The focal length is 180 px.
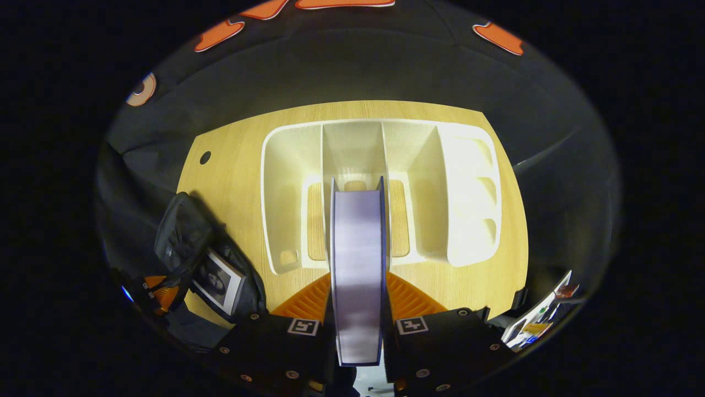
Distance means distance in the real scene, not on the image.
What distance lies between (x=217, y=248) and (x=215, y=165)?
299mm

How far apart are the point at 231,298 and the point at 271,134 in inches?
15.35

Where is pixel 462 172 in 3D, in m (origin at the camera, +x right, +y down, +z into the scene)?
(0.147, -0.046, 0.205)

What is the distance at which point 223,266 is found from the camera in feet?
0.955

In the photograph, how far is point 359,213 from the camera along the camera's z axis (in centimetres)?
12.5

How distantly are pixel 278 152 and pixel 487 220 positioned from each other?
12.95 inches

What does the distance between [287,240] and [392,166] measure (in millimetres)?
251

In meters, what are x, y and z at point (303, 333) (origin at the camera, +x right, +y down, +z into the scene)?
(-0.022, 0.064, 0.055)

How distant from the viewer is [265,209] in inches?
8.69

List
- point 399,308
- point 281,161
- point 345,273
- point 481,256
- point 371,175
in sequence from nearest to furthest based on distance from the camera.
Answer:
point 399,308 → point 345,273 → point 481,256 → point 281,161 → point 371,175

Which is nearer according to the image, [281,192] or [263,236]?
[281,192]

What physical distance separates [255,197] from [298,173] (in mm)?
143

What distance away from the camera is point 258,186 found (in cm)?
39.1

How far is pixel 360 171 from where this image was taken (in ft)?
1.151

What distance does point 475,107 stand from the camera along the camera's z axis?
37.7 cm

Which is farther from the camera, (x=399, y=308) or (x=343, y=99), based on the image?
(x=343, y=99)

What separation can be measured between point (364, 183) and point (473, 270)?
33.0cm

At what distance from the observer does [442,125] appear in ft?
0.660

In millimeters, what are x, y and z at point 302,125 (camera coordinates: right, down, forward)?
(-68, -115, 206)

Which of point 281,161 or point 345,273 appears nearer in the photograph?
point 345,273

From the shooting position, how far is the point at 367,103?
1.388 feet

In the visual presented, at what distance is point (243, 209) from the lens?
37.9cm

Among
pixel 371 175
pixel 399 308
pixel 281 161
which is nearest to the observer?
pixel 399 308
